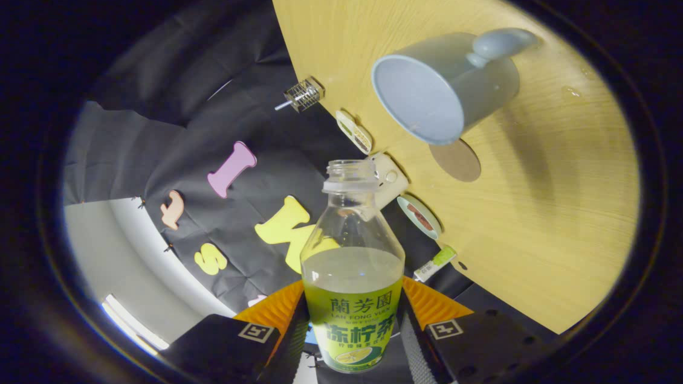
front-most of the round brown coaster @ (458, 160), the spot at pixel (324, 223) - the spot at pixel (324, 223)
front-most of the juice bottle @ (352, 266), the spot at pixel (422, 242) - the juice bottle @ (352, 266)
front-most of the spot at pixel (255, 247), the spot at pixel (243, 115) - the spot at pixel (243, 115)
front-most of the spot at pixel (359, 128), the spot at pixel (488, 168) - the spot at pixel (488, 168)
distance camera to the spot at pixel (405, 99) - 11.4 cm
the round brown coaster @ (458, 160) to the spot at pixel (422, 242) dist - 68.5 cm
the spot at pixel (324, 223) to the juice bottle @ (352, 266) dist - 3.1 cm
